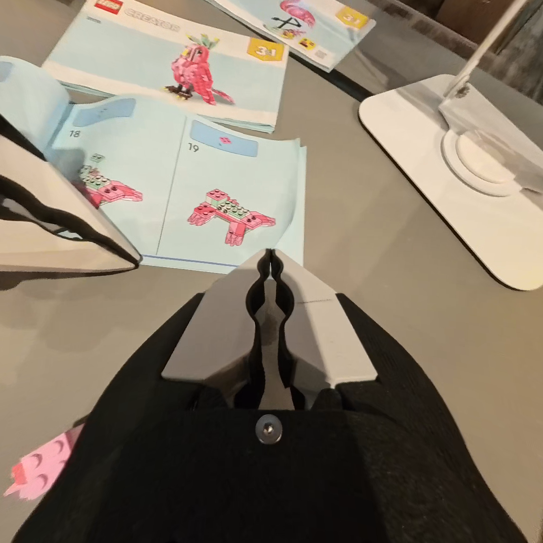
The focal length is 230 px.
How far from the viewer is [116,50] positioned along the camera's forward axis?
207 millimetres

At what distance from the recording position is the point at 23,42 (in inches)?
7.81

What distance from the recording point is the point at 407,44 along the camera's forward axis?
0.28m

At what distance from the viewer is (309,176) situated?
7.64 inches

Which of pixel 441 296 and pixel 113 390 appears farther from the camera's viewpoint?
pixel 441 296

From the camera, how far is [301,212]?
18.1 centimetres

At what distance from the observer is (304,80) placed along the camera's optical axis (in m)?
0.23

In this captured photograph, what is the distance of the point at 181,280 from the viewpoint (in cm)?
15.1

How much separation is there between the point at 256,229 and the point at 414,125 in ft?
0.66

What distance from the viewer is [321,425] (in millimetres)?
51

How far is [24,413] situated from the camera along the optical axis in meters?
0.12

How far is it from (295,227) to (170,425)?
0.15 m

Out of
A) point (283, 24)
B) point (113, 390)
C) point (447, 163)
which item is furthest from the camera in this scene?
point (283, 24)

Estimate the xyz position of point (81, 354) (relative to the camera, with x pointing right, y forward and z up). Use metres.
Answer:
(-0.109, 0.130, -0.047)

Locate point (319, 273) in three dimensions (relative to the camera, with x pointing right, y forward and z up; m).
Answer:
(0.035, 0.166, -0.002)

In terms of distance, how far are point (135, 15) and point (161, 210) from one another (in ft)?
0.73

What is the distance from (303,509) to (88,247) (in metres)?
0.14

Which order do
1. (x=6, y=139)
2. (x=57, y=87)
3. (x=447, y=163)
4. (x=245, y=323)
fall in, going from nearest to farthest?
(x=245, y=323) < (x=6, y=139) < (x=57, y=87) < (x=447, y=163)

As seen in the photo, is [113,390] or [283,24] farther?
[283,24]

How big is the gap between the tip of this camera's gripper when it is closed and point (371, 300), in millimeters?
81

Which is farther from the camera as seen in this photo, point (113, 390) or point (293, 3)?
point (293, 3)

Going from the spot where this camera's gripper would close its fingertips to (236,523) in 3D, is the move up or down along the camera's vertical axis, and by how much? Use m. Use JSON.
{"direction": "down", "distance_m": 0.056}

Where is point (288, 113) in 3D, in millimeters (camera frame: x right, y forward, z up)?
(16, 215, 149)

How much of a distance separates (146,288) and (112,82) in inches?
7.42

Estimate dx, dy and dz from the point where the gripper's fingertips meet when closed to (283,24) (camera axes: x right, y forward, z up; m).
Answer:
(0.014, 0.103, 0.265)

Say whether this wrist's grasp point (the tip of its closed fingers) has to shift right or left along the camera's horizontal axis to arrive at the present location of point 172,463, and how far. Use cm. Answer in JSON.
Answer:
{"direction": "left", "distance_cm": 1.9}

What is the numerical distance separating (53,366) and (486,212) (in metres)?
0.34
